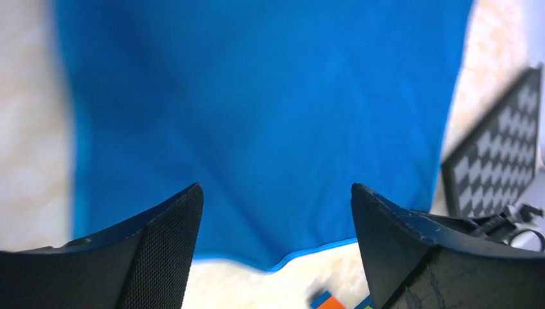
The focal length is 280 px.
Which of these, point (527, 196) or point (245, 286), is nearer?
point (245, 286)

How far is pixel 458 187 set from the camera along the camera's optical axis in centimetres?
46.9

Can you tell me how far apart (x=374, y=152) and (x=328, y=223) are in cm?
10.7

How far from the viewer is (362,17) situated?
28.7 centimetres

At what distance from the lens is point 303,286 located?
350 mm

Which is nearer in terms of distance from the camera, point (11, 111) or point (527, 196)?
point (11, 111)

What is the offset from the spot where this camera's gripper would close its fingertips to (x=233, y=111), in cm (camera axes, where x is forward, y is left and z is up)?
(9.0, 3.8, 5.7)

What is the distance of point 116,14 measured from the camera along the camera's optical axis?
179 mm

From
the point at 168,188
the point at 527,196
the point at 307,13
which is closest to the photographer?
the point at 168,188

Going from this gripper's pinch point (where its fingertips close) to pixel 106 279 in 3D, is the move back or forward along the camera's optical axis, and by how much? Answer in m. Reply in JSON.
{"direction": "back", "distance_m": 0.083}

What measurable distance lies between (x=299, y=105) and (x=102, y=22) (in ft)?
0.557

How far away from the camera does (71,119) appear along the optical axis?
7.13 inches

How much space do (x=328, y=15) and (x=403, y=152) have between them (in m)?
0.221

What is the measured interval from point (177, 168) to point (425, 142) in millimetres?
354

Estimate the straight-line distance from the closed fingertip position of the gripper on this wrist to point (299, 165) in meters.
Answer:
0.146

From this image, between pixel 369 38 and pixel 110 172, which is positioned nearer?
pixel 110 172

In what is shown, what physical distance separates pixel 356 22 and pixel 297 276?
296 mm

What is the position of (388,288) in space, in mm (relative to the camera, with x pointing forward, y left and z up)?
(98, -40, -48)

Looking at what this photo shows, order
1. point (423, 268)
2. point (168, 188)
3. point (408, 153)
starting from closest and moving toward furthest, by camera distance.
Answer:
1. point (423, 268)
2. point (168, 188)
3. point (408, 153)

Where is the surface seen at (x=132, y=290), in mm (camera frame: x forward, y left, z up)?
(77, 41, -38)

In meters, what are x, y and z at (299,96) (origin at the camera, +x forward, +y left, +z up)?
(0.271, -0.021, 0.056)

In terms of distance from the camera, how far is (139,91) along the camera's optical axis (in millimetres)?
198

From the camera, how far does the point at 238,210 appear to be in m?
0.268

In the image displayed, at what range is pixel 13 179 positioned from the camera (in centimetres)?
17.4

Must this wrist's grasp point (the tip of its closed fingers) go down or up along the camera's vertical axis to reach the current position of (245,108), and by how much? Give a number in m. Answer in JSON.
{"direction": "up", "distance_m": 0.060}

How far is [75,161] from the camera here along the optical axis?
188 millimetres

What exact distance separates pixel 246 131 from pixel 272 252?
0.471 ft
